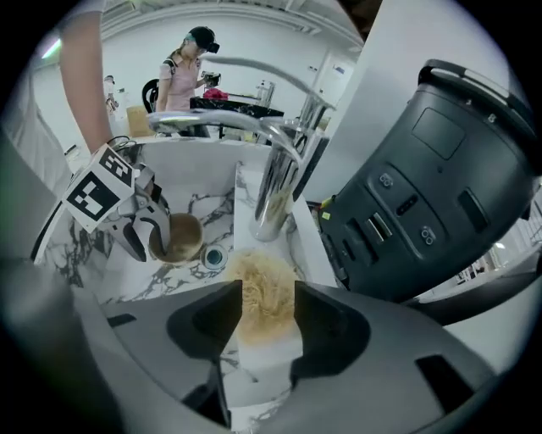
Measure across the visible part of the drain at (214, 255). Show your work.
Actual size ≈ 5.6 cm
Edge pixels: (214, 244), (214, 269)
Size in pixels = 269 - 244 = 25 px
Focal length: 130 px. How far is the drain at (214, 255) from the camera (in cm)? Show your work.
Distance from the camera = focal length * actual size / size in pixels = 130 * 5.6 / 25 = 29.1 cm
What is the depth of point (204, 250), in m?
0.27
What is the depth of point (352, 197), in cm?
49.0
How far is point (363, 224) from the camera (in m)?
0.43
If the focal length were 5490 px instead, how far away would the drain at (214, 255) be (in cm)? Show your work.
Distance from the camera = focal length * actual size / size in pixels = 5490 * 5.6 / 25 = 1229.8 cm
